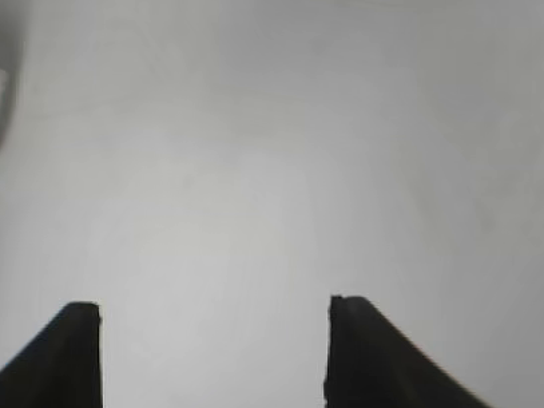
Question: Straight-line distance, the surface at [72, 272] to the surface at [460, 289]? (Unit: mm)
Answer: 183 millimetres

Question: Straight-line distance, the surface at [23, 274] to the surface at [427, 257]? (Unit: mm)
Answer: 192 millimetres

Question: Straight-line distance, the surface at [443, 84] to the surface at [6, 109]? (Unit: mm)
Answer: 193 millimetres

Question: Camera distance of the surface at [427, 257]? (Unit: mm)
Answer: 307 millimetres

